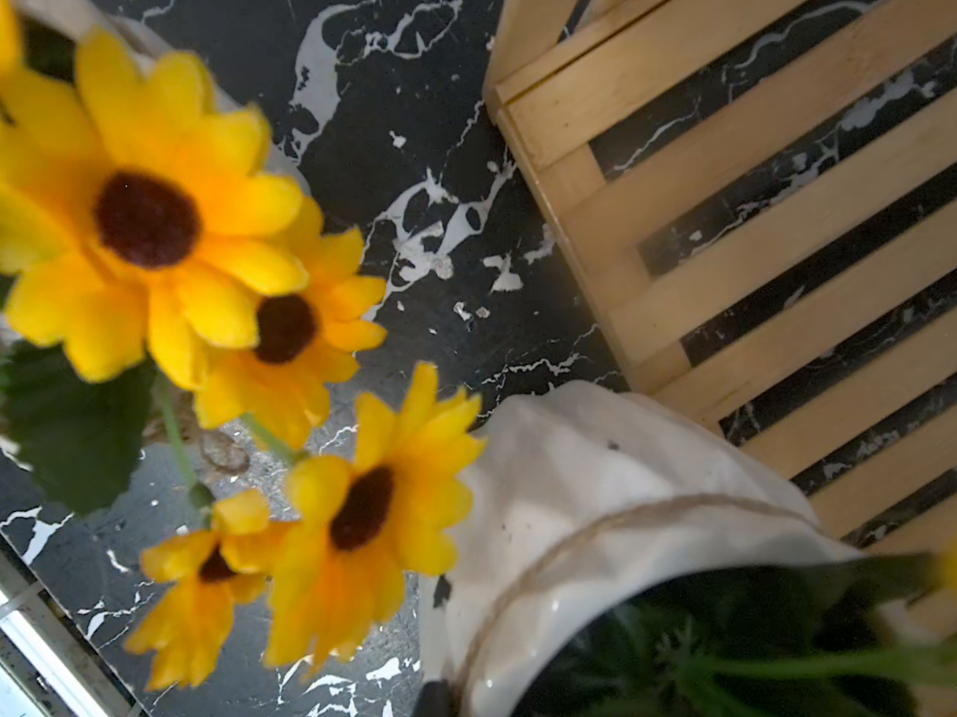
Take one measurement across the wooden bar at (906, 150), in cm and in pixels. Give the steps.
Real size ≈ 1.9 cm
Edges: (893, 129), (926, 180)
Size in the image = √((926 − 893)² + (180 − 129)²) = 61 px
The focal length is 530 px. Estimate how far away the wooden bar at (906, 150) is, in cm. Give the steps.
Depth = focal length × real size ÷ size in the image = 530 × 1.9 ÷ 61 = 16.5 cm
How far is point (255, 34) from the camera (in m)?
0.17
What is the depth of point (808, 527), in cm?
7.6
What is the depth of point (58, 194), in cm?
6.1
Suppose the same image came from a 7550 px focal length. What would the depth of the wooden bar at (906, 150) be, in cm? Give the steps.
Depth = focal length × real size ÷ size in the image = 7550 × 1.9 ÷ 61 = 235.2 cm
